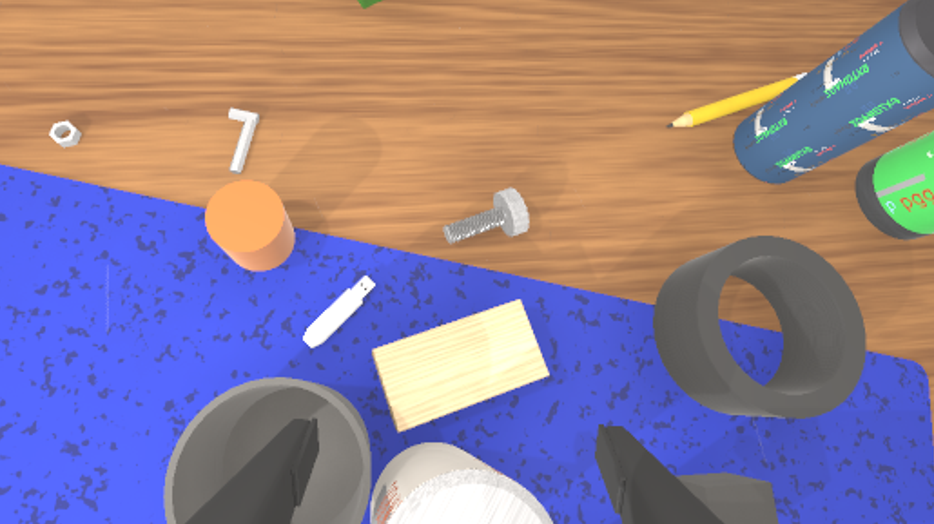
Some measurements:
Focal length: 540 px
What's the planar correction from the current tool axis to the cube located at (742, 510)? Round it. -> Just 15 centimetres right and 15 centimetres down.
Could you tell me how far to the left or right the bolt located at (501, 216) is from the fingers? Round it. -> Approximately 3 centimetres right.
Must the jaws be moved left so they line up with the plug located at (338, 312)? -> Yep
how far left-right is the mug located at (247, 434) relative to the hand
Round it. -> Probably 11 centimetres left.
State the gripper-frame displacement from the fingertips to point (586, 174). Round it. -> The move is 9 centimetres right, 0 centimetres up and 27 centimetres forward.
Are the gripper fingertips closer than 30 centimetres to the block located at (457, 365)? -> Yep
